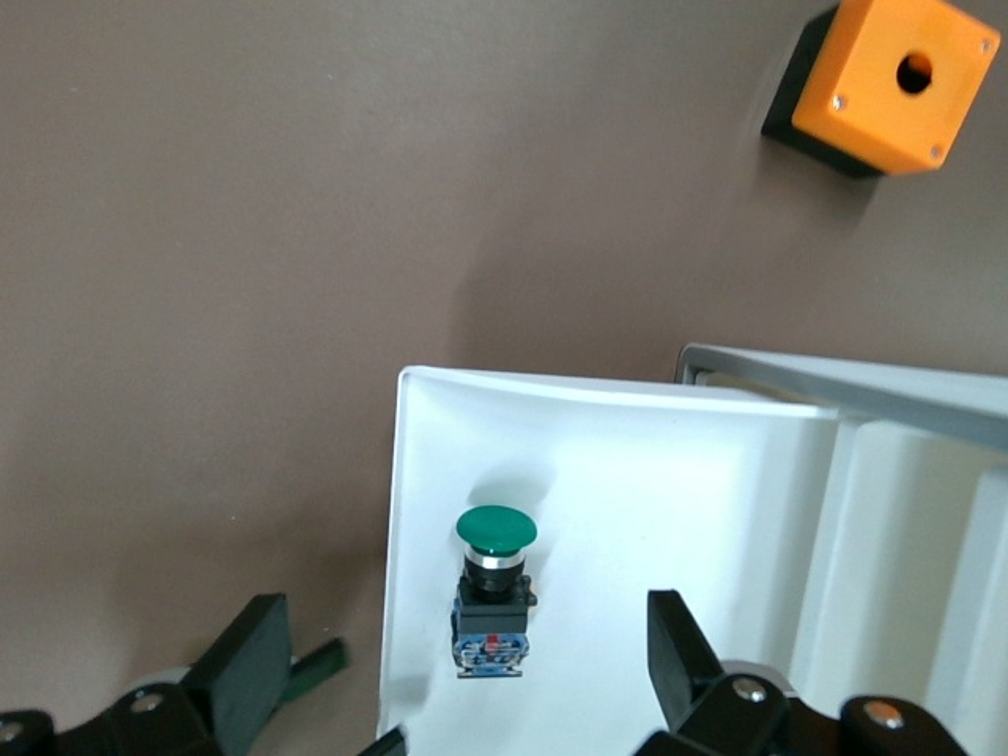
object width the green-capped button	37mm
